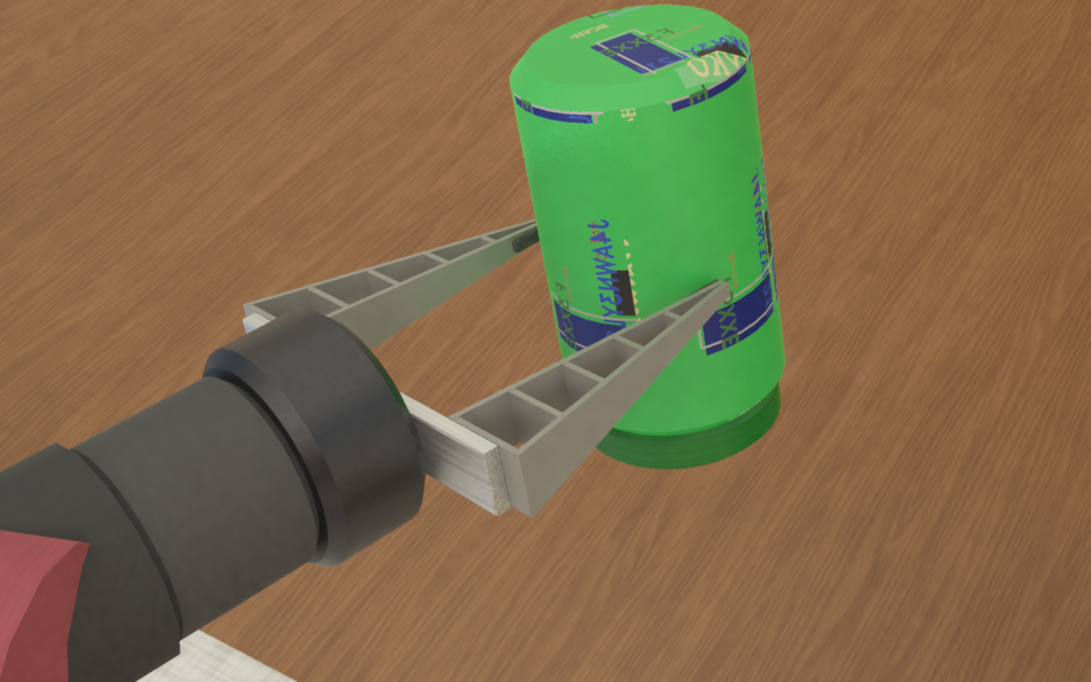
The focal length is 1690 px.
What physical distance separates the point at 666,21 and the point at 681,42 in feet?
0.069

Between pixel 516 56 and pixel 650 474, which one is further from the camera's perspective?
pixel 516 56

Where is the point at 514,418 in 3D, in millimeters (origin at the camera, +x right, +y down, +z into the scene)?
(-9, 23, 513)

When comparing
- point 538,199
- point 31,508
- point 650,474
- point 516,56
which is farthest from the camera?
point 516,56

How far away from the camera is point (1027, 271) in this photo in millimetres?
2073

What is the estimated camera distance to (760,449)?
1848 mm

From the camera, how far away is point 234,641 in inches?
64.97

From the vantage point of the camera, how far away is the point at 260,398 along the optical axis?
0.488 m

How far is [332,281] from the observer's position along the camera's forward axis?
59.0 cm

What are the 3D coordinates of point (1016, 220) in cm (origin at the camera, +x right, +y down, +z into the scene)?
(59.7, -15.3, 214.5)

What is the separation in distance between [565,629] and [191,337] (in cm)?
59.6

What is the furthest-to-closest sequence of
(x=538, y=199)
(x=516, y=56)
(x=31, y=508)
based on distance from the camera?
(x=516, y=56) → (x=538, y=199) → (x=31, y=508)

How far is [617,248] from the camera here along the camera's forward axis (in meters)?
0.553

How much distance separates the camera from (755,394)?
592 millimetres

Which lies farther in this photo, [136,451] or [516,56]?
[516,56]

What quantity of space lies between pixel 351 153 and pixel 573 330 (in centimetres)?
167.6

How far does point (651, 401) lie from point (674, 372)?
14 millimetres

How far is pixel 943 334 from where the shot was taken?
6.522 ft

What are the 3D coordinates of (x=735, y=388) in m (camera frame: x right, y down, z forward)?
(0.066, 0.016, 0.585)

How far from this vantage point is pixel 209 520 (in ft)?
1.540

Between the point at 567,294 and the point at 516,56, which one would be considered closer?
the point at 567,294

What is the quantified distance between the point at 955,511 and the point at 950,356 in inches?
9.40

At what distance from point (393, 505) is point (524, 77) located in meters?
0.148
